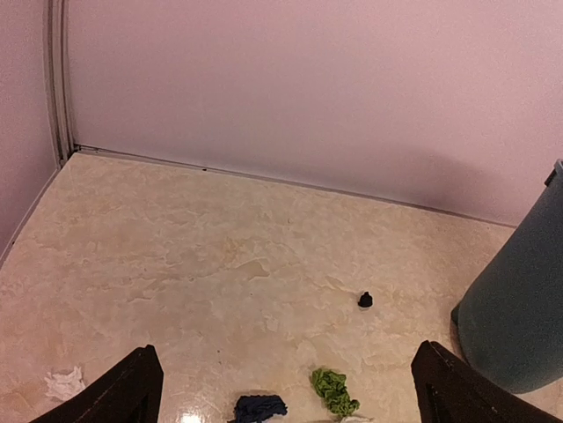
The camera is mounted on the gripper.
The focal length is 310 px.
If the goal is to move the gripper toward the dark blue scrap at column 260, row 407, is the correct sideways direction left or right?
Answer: left
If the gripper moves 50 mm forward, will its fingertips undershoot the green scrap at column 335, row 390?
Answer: yes
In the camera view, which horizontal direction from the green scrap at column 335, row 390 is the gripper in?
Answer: left
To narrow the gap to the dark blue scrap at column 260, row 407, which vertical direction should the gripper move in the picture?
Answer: down
